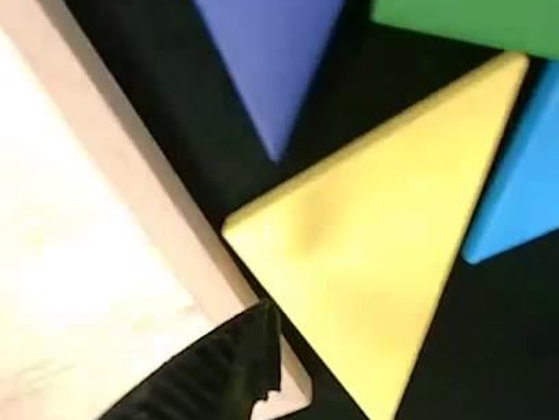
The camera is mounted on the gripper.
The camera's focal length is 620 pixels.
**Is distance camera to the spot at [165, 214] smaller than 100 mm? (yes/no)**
No.

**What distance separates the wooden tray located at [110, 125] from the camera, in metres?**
0.128 m.

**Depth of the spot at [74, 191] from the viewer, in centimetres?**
13.9 cm.

